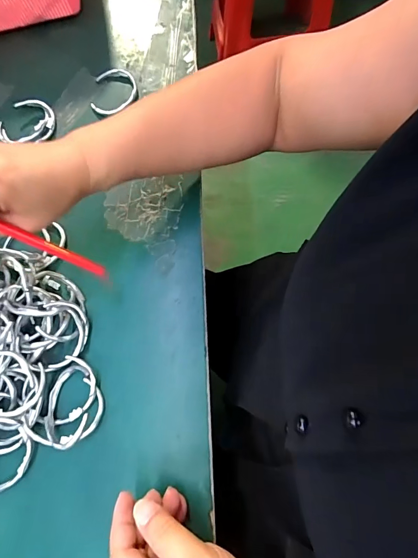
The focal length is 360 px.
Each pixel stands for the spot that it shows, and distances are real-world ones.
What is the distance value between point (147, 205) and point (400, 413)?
289 mm

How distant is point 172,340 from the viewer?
0.334 meters

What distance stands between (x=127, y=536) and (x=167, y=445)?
7.9cm

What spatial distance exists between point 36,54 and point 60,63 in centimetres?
4.0

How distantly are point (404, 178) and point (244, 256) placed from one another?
932 millimetres

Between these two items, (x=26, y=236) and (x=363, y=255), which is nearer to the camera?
(x=363, y=255)

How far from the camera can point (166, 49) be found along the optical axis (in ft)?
1.460

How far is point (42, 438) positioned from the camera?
28.9 centimetres

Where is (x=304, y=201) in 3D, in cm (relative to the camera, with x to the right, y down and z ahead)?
(30.3, -25.4, 117.9)

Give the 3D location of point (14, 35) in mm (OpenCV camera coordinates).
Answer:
(-267, -331, 458)

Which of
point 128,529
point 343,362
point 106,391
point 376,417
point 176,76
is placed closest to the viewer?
point 376,417

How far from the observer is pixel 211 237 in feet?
3.585

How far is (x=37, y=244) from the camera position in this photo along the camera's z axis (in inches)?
10.96

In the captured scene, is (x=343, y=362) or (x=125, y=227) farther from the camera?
(x=125, y=227)

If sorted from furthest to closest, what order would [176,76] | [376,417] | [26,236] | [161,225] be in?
[176,76]
[161,225]
[26,236]
[376,417]

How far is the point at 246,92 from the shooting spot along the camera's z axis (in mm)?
312

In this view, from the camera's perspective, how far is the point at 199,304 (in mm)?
341

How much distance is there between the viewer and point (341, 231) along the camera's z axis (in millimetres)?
225

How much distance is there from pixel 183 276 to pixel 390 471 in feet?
0.740

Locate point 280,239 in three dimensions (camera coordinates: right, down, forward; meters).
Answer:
(0.214, -0.123, 1.122)

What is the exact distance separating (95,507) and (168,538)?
0.361 feet

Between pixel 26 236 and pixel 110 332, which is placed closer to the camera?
pixel 26 236

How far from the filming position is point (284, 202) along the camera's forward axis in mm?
1174
